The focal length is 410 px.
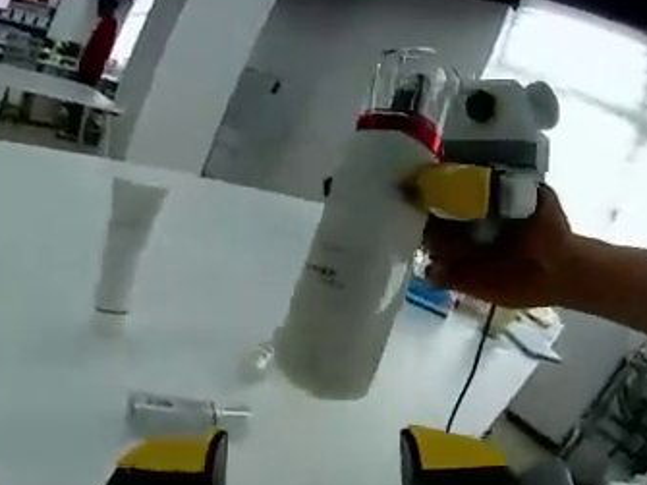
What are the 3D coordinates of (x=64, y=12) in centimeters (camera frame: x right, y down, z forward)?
(-405.7, -366.5, 474.7)

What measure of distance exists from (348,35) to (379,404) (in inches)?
129.44

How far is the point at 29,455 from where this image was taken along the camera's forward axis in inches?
9.04

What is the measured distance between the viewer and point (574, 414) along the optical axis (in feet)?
6.366

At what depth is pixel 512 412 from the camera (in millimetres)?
2177

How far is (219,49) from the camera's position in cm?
267.8

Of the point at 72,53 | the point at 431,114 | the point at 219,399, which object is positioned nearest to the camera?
the point at 431,114

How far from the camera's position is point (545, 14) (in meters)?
2.221

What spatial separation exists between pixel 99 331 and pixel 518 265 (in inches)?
17.26

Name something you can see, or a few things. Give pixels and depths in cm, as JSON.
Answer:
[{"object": "table", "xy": [20, 238], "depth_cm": 49.8}, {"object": "pump bottle", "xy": [352, 277], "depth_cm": 16.5}, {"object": "upright tube", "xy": [128, 246], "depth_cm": 40.5}, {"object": "small flat tube", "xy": [186, 412], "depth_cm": 34.4}]

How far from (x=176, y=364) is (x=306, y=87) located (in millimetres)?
3290

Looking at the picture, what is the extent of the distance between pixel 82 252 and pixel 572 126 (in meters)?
2.625

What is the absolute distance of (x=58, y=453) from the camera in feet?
0.819

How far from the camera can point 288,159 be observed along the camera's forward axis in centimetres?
343.1

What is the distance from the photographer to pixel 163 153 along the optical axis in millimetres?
2817

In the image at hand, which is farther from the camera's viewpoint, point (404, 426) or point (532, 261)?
point (404, 426)

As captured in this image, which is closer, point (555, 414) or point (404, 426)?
point (404, 426)

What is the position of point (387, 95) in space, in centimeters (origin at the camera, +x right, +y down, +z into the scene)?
(3.0, -6.9, 18.3)
